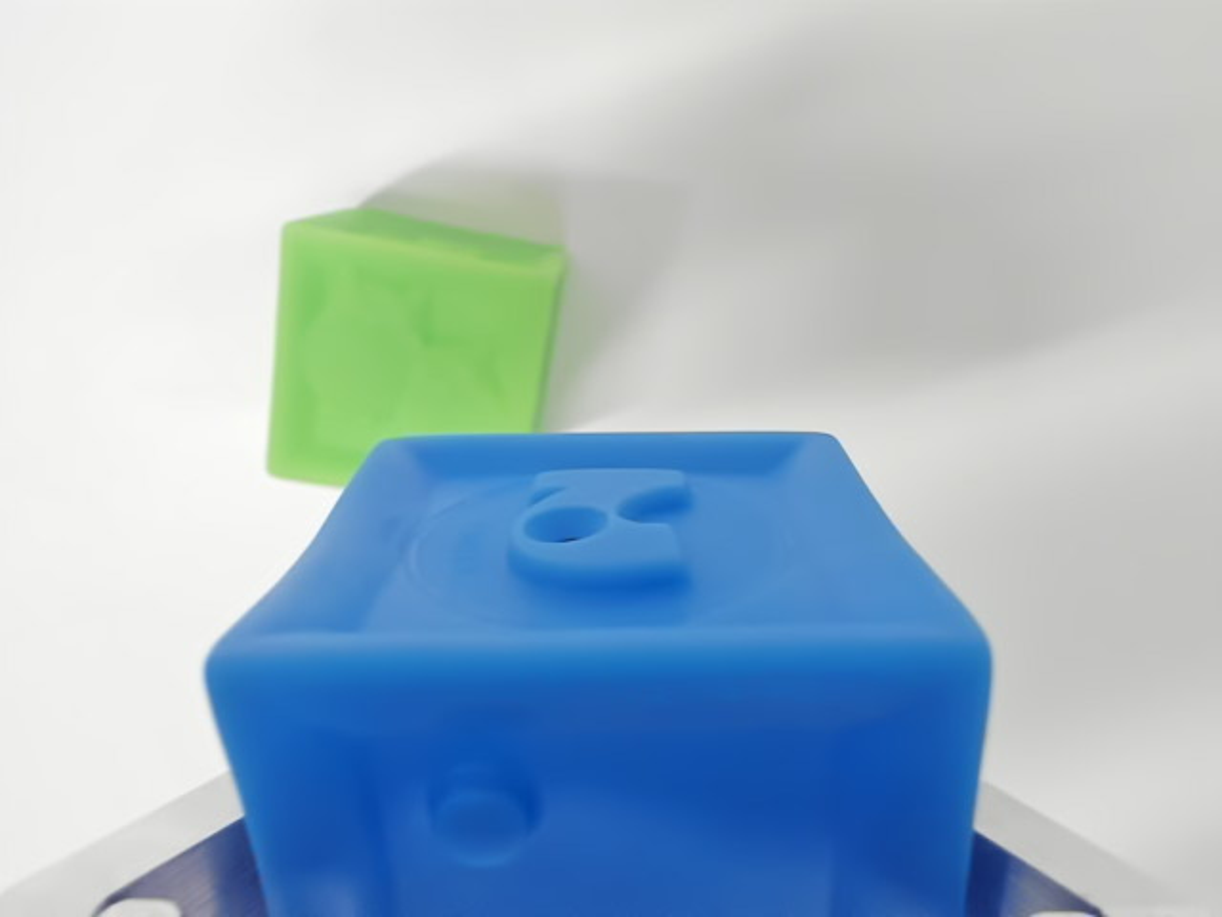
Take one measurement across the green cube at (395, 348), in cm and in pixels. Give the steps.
Real span ≈ 5.6 cm
Edges: (278, 341), (549, 359)
Apparent span = √((549 - 278)² + (359 - 341)²) = 272 px
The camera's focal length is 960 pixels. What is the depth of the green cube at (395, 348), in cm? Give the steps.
Depth = focal length · real span / apparent span = 960 · 5.6 / 272 = 19.8 cm
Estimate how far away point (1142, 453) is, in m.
0.258
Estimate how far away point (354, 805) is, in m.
0.073
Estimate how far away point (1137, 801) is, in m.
0.290
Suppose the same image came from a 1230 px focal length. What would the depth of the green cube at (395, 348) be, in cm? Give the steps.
Depth = focal length · real span / apparent span = 1230 · 5.6 / 272 = 25.3 cm
